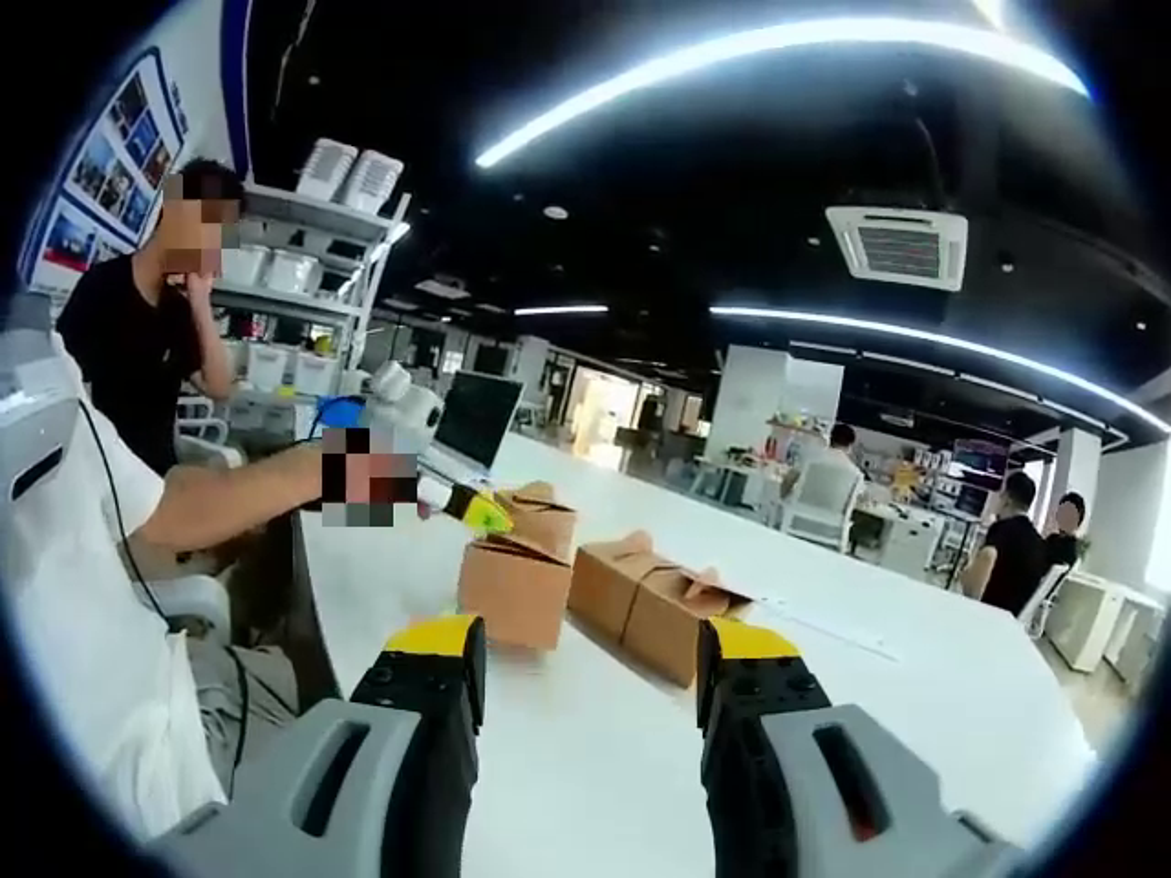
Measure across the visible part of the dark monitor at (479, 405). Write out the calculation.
True size ≈ 22.3 cm
Edges: (459, 454), (491, 377)
Size in pixels = √((491 - 459)² + (454 - 377)²) = 83 px
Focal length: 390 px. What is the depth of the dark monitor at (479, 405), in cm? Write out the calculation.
Depth = focal length · true size / size in pixels = 390 · 22.3 / 83 = 104.8 cm
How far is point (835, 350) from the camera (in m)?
4.338
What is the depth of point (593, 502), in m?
0.993
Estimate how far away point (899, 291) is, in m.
2.303
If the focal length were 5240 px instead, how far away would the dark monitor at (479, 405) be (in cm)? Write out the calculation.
Depth = focal length · true size / size in pixels = 5240 · 22.3 / 83 = 1407.9 cm
